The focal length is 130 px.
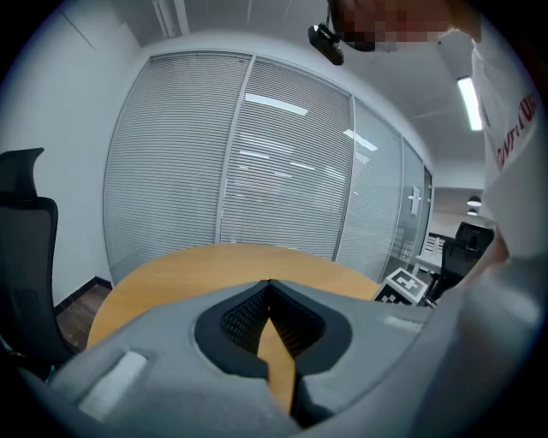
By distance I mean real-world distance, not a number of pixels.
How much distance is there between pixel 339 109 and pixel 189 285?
1.728 m

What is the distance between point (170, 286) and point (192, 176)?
2.420ft

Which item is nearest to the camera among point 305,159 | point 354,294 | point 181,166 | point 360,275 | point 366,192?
point 354,294

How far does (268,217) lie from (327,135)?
90.6cm

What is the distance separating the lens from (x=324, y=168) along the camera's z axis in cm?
103.6

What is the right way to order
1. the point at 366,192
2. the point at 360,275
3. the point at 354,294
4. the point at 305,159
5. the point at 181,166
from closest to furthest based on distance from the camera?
the point at 354,294 → the point at 360,275 → the point at 181,166 → the point at 305,159 → the point at 366,192

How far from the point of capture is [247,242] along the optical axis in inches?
37.80

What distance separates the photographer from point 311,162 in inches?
39.29

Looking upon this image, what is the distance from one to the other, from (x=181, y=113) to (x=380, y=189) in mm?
2092

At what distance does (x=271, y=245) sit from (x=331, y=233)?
0.592m

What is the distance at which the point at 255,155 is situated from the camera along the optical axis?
0.882 meters

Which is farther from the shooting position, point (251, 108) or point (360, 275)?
point (251, 108)

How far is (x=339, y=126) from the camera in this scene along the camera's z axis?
39.94 inches

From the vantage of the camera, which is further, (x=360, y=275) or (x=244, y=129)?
(x=244, y=129)

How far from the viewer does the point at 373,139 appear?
114.6cm

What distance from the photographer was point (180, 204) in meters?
0.797

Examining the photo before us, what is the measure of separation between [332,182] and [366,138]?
763 mm

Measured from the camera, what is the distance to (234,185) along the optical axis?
0.876 m

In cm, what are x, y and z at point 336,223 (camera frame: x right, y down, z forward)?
(59.9, 6.0, 115.4)

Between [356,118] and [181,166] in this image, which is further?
[356,118]

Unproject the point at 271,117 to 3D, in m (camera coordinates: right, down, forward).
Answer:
(-0.015, -0.781, 0.861)

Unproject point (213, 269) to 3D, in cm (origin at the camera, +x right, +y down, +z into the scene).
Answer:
(-24.4, 21.4, 47.6)

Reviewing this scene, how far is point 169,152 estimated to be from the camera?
2.353ft
